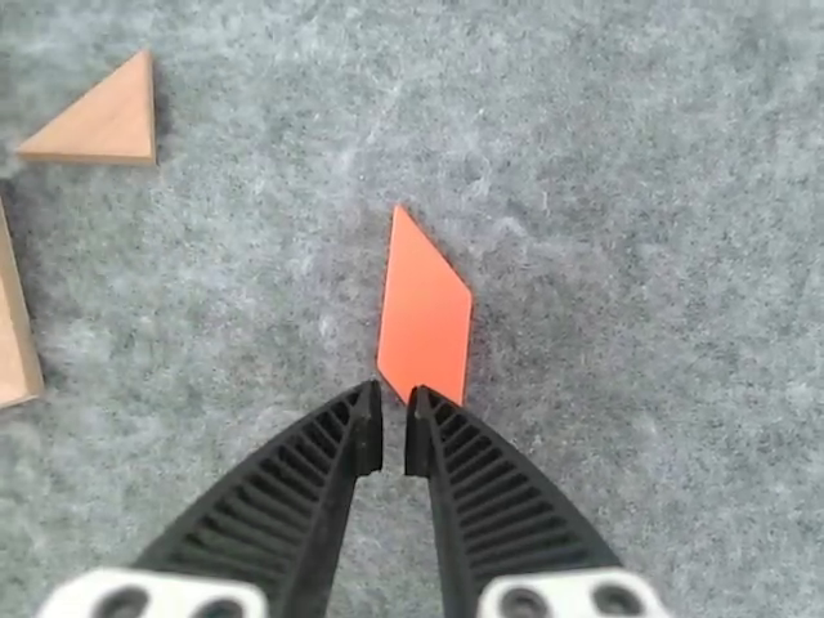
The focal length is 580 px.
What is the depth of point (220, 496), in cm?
9.1
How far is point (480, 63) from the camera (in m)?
0.19
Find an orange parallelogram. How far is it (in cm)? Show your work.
Location: (428, 301)
Endpoints: (384, 302), (470, 311)
Apparent size = sqrt((470 - 384)^2 + (311 - 302)^2) = 86 px
True size ≈ 2.5 cm
Depth = focal length * true size / apparent size = 580 * 2.5 / 86 = 16.9 cm
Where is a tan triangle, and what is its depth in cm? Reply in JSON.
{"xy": [107, 128], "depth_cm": 16.4}
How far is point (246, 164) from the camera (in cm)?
17.7
